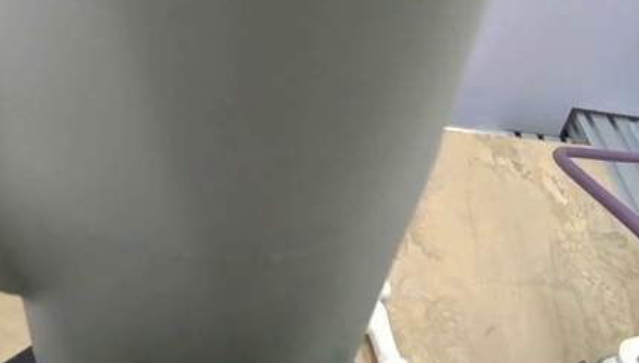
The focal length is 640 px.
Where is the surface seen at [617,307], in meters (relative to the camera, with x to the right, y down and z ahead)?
(0.278, 0.119, 0.640)

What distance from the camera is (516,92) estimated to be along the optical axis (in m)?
0.836

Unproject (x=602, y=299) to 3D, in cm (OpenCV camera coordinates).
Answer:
(26.6, 11.2, 64.3)

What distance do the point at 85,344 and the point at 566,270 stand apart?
2.159ft

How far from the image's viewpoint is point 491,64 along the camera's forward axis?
804mm

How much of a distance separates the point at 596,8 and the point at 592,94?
0.123 m

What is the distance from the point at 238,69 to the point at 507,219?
684 mm

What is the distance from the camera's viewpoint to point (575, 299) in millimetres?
637

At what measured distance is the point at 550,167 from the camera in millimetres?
778

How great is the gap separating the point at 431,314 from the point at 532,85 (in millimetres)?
372

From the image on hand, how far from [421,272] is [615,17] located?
38.9cm

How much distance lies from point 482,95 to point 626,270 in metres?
0.271

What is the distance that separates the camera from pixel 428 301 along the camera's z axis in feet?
1.980

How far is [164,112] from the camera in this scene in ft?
0.163

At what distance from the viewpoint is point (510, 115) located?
85.7 cm

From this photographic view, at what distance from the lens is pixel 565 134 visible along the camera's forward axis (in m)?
0.868

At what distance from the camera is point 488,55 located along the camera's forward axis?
0.797 m

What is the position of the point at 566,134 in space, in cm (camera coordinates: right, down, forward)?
(31.2, -6.0, 86.4)
